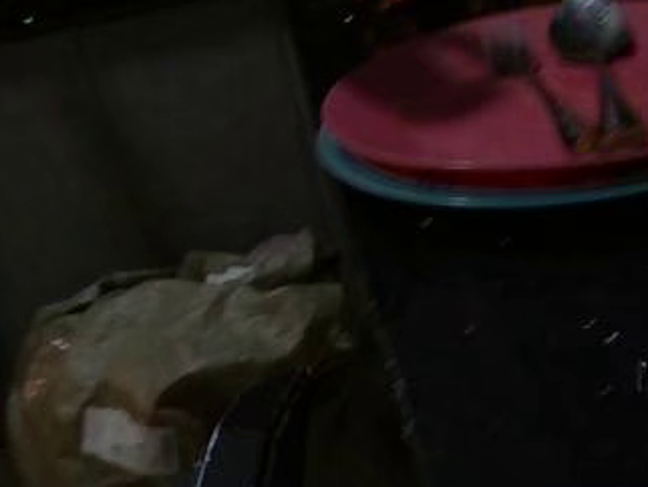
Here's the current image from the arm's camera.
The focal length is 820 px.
the depth at point x=512, y=93? Tell me briefly.
Answer:
Around 39.2 centimeters.
Looking at this photo, is point x=536, y=103 or point x=357, y=182 farther from where the picture was taken? Tell me briefly.
Answer:
That would be point x=536, y=103.
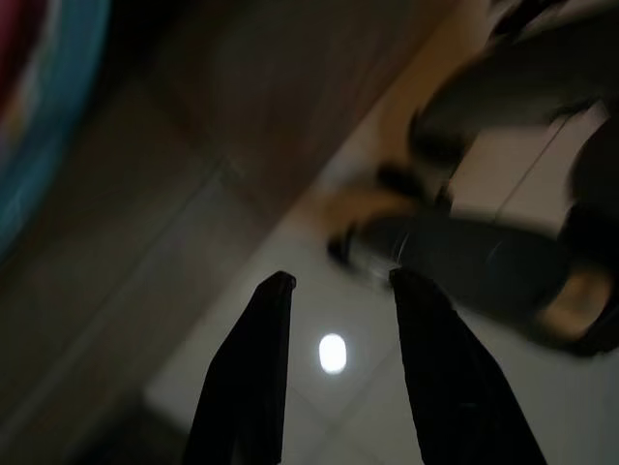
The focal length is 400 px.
the depth at point x=369, y=187? Tell me briefly.
Answer:
Around 80.4 centimeters.
Looking at this photo, is point x=589, y=330 or point x=282, y=292 farther from where the picture was taken? Tell me briefly.
Answer:
That would be point x=589, y=330.
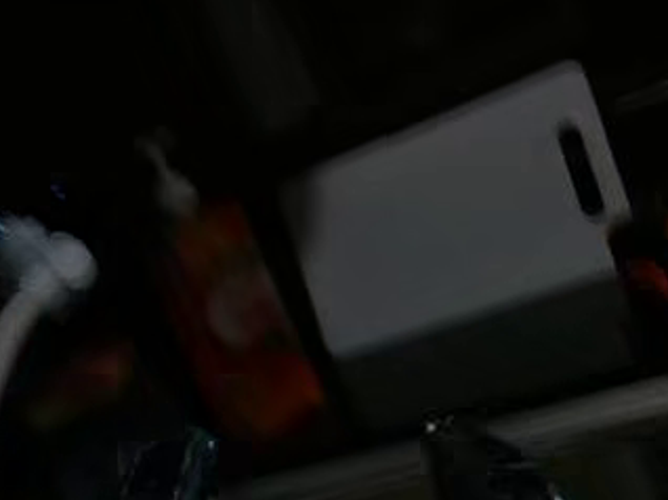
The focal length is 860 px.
the depth at point x=465, y=465? Tell me briefly.
Answer:
Around 9.0 centimeters.
Looking at this photo, is point x=610, y=299 or point x=629, y=389 farther from where the picture was taken? Tell me briefly.
Answer:
That would be point x=610, y=299.
